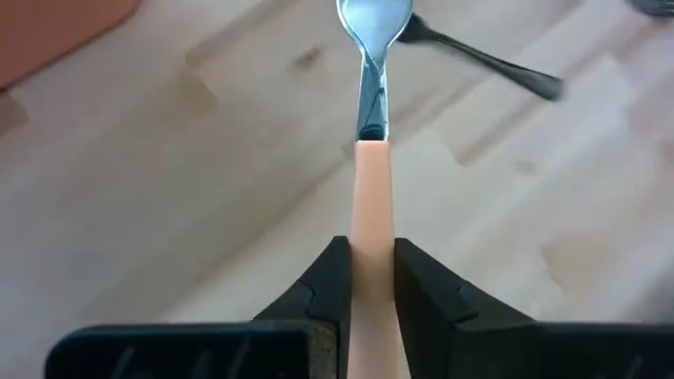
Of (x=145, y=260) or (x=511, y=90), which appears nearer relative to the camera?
(x=145, y=260)

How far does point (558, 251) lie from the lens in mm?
263

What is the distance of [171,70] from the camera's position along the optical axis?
218mm

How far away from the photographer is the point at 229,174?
22.6 cm

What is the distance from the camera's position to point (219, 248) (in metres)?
0.226

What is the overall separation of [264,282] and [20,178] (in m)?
0.163

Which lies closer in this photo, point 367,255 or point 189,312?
point 367,255

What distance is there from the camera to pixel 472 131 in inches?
9.82

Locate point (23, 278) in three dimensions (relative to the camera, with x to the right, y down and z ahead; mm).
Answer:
(-197, 53, 210)

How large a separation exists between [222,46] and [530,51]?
22.2cm

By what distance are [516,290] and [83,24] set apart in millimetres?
346

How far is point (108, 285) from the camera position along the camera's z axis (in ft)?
0.713

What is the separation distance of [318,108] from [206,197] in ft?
0.312

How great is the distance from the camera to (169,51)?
8.56 inches

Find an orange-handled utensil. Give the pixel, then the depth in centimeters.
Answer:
(370,211), 9.9 centimeters

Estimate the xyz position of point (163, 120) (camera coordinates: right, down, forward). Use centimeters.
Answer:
(-11.4, -4.7, 21.8)

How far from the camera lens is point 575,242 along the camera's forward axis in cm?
26.5

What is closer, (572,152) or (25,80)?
(25,80)
